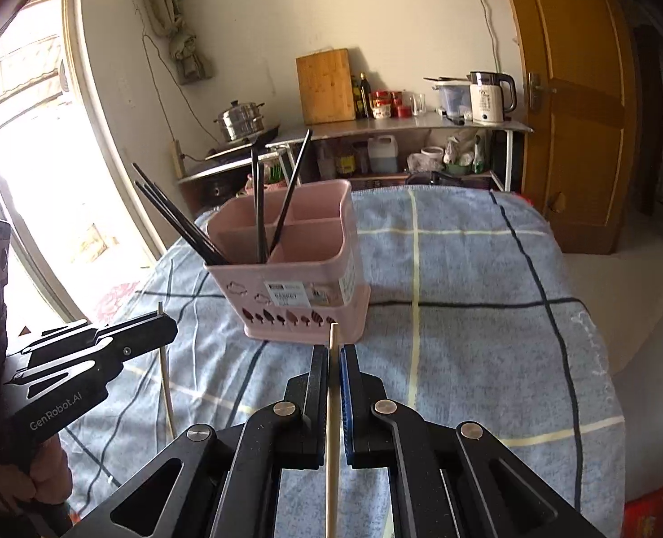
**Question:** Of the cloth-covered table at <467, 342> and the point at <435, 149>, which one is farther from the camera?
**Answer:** The point at <435, 149>.

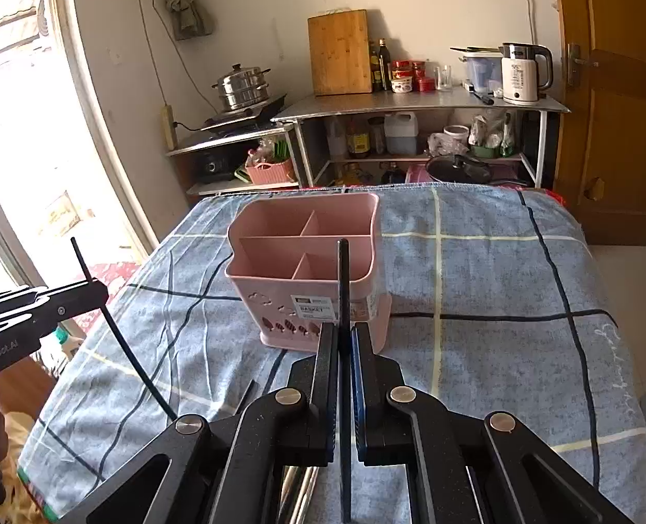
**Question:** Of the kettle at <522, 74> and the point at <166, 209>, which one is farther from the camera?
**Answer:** The point at <166, 209>.

